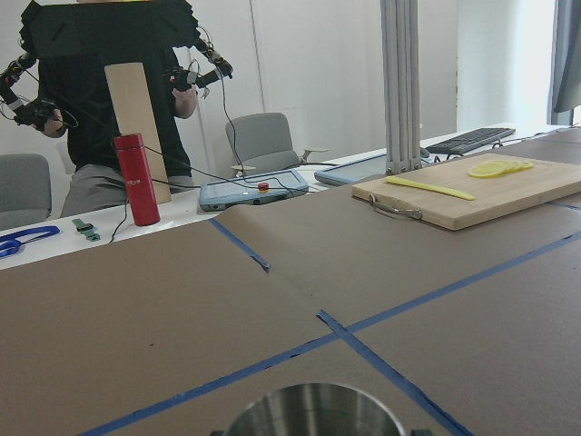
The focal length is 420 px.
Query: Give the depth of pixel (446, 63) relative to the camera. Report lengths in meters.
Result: 2.534
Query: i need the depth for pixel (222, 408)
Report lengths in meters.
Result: 0.285
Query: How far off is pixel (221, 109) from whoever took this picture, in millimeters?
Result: 2582
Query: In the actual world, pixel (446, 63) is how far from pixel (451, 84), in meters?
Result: 0.134
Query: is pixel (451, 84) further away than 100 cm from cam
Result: yes
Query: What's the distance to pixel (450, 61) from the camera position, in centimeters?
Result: 250.9
